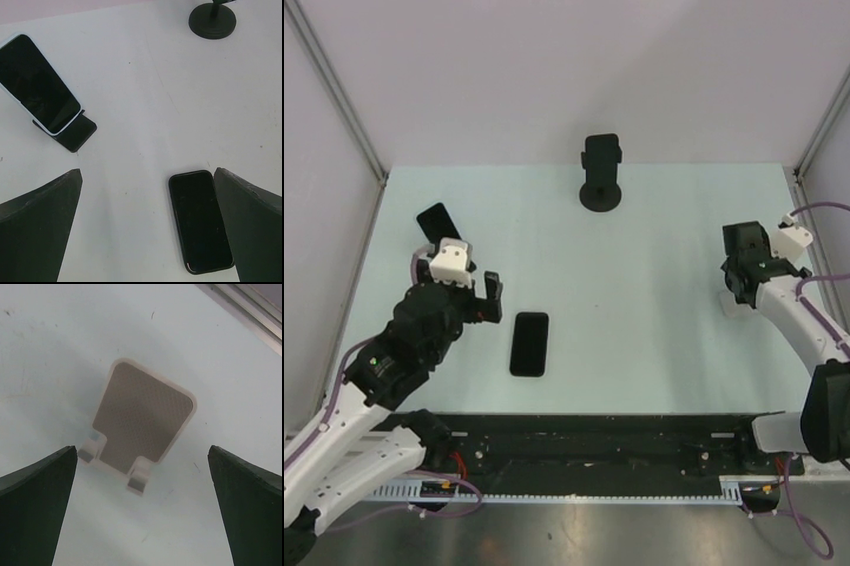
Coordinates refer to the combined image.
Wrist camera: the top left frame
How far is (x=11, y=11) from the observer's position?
1.861 ft

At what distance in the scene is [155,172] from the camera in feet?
1.317

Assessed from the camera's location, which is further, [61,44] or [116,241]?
[61,44]

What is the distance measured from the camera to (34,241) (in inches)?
3.61

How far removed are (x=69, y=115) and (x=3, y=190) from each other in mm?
175

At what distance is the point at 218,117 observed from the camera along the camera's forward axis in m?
0.441

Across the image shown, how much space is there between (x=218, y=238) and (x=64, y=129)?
0.306m

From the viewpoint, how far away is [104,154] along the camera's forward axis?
0.422 meters

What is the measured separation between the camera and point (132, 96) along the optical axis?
1.556 feet

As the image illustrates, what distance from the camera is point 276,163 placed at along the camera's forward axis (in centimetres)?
39.4

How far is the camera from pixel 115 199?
38.7 centimetres

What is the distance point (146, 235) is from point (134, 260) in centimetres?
3.9

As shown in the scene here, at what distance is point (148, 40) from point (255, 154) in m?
0.349

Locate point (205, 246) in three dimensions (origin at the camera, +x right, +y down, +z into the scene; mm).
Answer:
(96, 158, 337)

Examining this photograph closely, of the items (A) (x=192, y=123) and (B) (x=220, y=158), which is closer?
(B) (x=220, y=158)

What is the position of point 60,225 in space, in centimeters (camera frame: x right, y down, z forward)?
(-4.1, 4.3, 11.6)

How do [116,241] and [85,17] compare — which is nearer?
[116,241]
